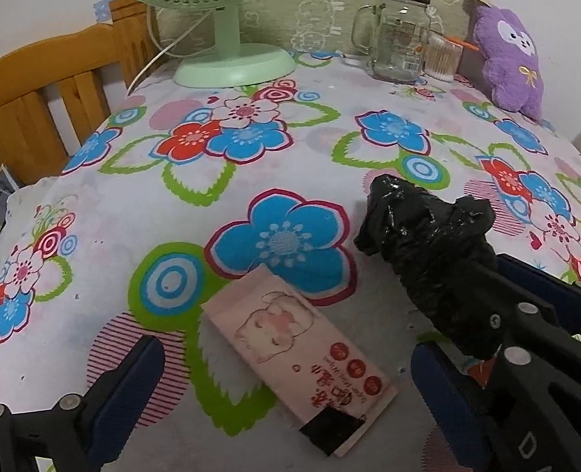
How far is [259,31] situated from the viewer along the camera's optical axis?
43.5 cm

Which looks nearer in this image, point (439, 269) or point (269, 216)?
point (439, 269)

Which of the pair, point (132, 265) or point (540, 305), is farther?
point (132, 265)

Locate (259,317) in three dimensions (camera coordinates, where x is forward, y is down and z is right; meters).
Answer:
(0.134, 0.037, -0.014)

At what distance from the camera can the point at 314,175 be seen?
218 mm

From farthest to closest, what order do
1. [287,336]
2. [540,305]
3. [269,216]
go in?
[269,216] > [287,336] > [540,305]

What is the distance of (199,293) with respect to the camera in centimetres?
15.1

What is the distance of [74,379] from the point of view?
0.370ft

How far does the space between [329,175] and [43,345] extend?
8.67 inches

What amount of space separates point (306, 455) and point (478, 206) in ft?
0.430

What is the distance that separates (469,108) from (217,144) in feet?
1.110

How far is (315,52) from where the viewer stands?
462mm

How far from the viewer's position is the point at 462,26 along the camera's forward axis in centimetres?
39.8

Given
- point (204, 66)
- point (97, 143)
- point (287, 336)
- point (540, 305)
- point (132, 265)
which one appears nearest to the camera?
point (540, 305)

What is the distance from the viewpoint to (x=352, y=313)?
5.73 inches

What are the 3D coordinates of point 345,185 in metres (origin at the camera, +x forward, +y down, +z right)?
(0.210, -0.036, 0.038)

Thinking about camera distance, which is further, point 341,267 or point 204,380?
point 341,267

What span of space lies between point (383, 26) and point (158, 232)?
36.9cm

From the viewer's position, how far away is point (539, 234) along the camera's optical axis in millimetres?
188

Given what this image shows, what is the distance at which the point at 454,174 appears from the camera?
0.750ft

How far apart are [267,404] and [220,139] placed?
0.695ft

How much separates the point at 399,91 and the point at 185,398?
0.399 meters

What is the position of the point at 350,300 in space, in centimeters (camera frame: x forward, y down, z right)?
(15.1, 3.3, 3.1)
